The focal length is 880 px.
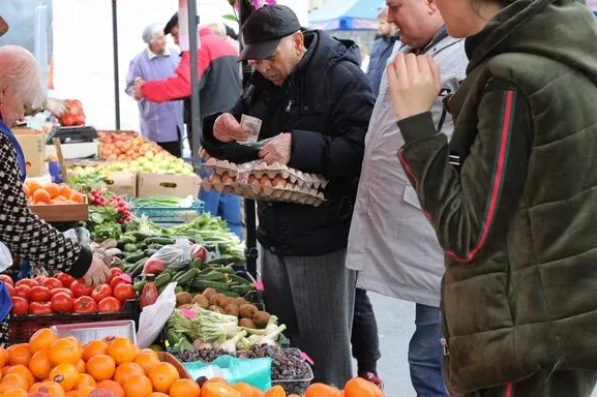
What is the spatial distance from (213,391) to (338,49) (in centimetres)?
173

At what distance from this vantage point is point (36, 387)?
2.19 meters

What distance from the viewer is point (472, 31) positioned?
1.86 meters

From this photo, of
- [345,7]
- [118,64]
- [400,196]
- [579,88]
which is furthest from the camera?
[345,7]

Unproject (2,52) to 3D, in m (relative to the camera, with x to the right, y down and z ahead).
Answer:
(-1.04, -0.51, 3.00)

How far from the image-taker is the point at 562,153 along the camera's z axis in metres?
1.68

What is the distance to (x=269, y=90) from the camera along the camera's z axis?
12.2ft

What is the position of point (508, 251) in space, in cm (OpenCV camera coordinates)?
(41, 10, 175)

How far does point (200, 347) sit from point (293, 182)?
698mm

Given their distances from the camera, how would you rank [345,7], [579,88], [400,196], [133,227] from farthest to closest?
[345,7]
[133,227]
[400,196]
[579,88]

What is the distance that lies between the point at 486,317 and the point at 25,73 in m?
1.96

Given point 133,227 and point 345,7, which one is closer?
point 133,227

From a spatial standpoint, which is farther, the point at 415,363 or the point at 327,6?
the point at 327,6

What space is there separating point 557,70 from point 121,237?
3.63 m

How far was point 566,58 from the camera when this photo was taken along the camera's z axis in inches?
66.0

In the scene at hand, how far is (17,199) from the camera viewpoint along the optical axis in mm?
2899

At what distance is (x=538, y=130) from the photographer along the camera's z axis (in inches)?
66.0

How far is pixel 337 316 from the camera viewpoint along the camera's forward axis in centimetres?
363

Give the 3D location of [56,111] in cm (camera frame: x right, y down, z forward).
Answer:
(-229, -83, 816)

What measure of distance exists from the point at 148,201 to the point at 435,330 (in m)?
3.23

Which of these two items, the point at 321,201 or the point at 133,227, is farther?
the point at 133,227

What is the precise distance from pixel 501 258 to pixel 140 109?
785cm

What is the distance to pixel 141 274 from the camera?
4.34m
